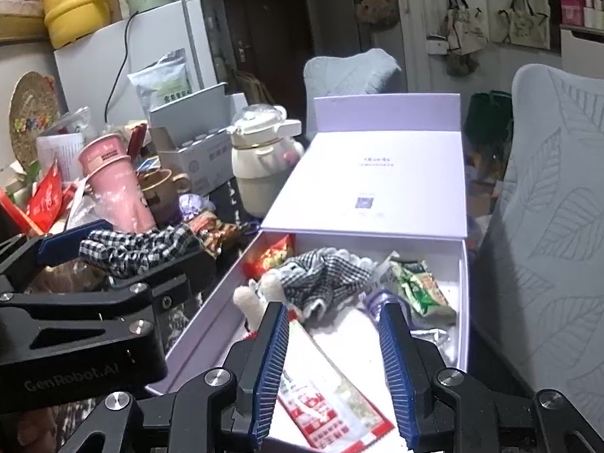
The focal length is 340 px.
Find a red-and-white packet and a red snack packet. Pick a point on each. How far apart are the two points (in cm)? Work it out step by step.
Red-and-white packet: pixel (333, 414), depth ≈ 22.9 cm
Red snack packet: pixel (280, 252), depth ≈ 35.7 cm
Gap across the image ≈ 12.6 cm
Depth gap = 35.7 - 22.9 = 12.8 cm
Straight-line distance = sqrt(gap across the image^2 + depth gap^2) = sqrt(12.6^2 + 12.8^2) = 18.0 cm
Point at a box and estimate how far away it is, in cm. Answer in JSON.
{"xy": [376, 186], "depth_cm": 39.7}
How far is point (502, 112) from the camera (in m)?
1.743
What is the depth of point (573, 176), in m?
0.393
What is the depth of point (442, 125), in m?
0.470
